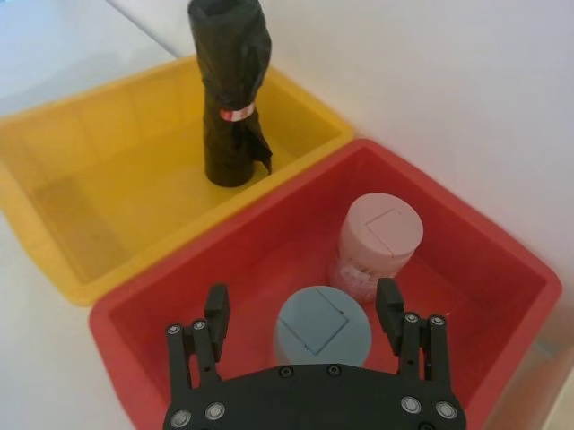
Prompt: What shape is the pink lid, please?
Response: The pink lid is round.

Prompt: In this image, is the pale pink-lidded jar seen at x=378, y=233 over 0.5 m away from the camera? Yes or no?
Response: No.

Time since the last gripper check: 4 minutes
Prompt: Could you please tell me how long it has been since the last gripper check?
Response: It has been 4 minutes since the last gripper check.

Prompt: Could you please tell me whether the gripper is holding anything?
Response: The gripper's fingers are open on either side of a container with a grey-blue lid, and they don't appear to be gripping it.

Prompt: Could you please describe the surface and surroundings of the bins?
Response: The bins sit on a pale, whitish surface beside a white wall.

